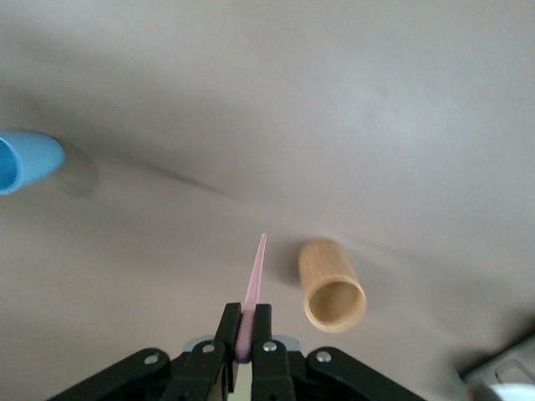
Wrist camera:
If I'm looking into the lens and want the blue cup at (30, 154) moved next to the wooden cup at (335, 296), do I move it to my right or left?
Left

Which side of the frame, right or left, would you cut away to lose the wooden cup at (335, 296) while keeping the blue cup at (30, 154)?
Right

